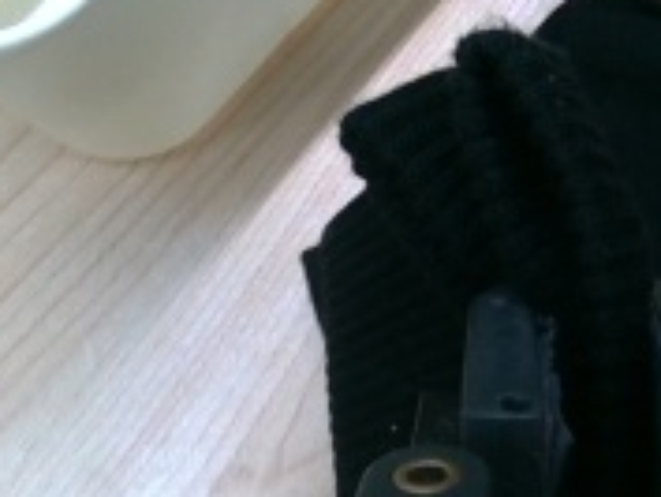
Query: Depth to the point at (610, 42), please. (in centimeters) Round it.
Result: 20 centimeters.
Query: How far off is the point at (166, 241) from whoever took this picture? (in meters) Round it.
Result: 0.21 meters.
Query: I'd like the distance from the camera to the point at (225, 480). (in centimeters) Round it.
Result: 20 centimeters.
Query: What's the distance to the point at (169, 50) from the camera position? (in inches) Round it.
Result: 7 inches.
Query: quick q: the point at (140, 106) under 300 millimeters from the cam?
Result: Yes.
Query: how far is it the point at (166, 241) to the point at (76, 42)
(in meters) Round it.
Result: 0.07 meters.
